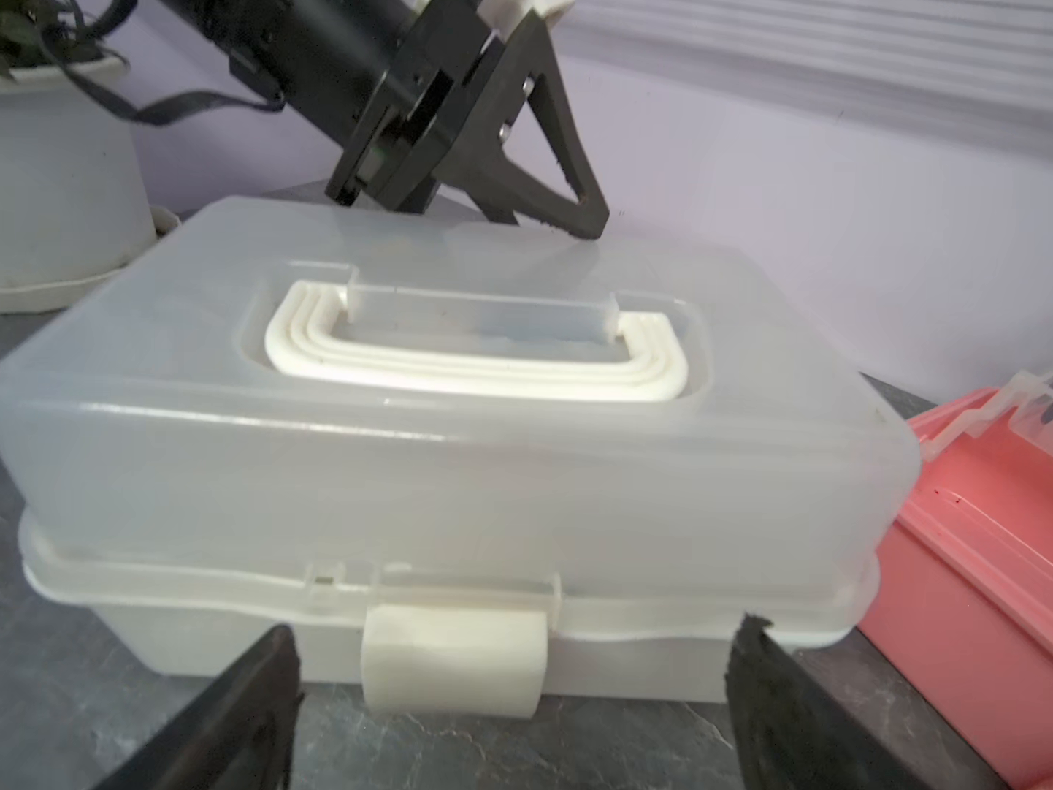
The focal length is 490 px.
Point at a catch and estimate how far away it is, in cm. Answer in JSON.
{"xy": [453, 662], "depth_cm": 14.2}
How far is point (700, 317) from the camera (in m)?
0.177
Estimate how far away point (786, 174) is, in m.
0.415
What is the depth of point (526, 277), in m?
0.188
